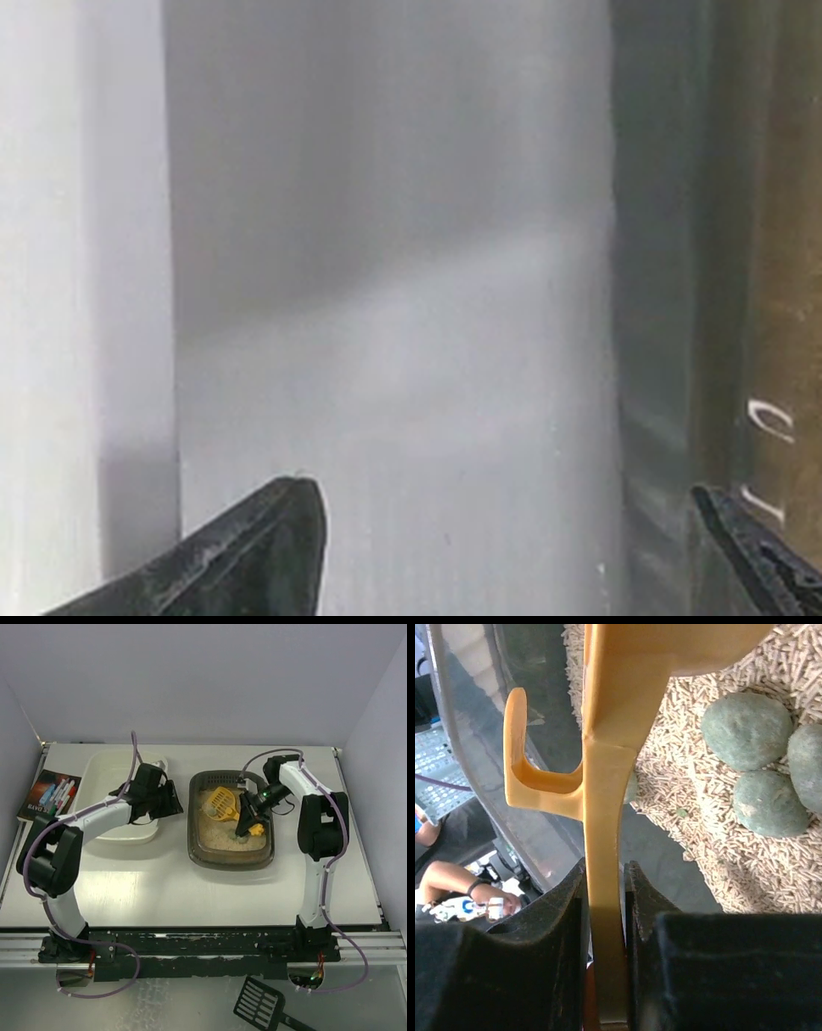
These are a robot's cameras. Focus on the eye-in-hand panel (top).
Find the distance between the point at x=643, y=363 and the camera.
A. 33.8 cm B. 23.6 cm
B
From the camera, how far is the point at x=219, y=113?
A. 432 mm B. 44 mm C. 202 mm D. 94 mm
C
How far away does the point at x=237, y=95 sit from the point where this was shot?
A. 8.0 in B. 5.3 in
A
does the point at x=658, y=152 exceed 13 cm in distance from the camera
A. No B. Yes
B
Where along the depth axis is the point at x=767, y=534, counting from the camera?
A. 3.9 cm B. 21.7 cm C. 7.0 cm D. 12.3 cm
D
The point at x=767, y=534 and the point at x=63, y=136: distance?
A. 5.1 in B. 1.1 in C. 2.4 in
A
